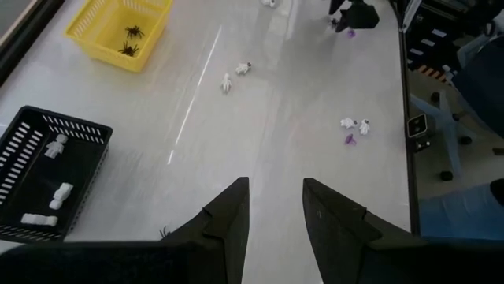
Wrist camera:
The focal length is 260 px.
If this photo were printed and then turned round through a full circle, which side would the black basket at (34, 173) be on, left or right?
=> left
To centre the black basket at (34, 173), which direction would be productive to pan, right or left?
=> left
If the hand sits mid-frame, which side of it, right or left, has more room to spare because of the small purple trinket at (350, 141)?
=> left
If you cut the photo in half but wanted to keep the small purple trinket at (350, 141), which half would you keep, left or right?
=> right
